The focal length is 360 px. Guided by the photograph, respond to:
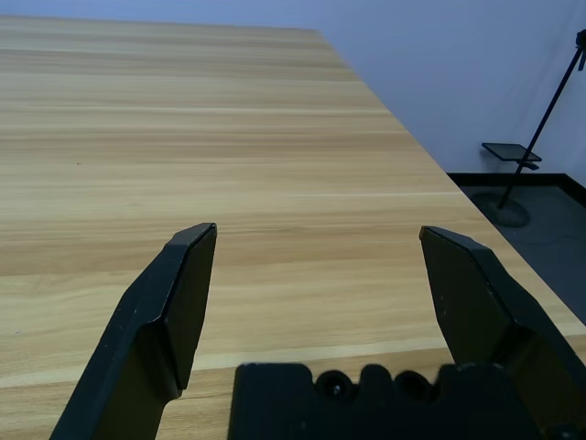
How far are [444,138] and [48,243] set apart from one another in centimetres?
158.2

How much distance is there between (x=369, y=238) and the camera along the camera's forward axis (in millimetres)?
316

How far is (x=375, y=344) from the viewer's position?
0.762 ft

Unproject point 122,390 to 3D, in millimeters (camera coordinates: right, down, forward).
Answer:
(-31, 32, 68)

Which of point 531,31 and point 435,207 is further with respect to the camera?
point 531,31

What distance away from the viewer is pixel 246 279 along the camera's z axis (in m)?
0.27

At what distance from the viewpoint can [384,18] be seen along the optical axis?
119.8 cm

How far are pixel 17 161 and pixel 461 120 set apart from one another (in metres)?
1.57

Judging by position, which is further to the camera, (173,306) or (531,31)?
(531,31)

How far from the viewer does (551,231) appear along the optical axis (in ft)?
5.15

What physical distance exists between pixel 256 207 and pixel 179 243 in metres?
0.24

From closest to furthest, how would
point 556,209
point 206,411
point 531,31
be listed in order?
point 206,411 < point 531,31 < point 556,209

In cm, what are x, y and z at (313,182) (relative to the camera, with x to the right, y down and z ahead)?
(2.6, -3.8, 38.1)

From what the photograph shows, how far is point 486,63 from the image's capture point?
1.39 meters

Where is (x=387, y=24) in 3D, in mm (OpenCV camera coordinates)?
(334, -654, 1212)

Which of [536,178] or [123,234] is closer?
[123,234]

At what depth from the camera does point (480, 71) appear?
1.40 meters

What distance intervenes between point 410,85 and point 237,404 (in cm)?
149.9

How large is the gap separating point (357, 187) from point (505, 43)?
138.2cm

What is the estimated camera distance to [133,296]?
85 mm

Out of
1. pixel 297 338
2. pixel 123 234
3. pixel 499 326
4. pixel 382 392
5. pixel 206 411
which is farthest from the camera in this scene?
pixel 123 234

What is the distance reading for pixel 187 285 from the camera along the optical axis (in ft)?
0.32

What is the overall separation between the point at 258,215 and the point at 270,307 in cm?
10.3
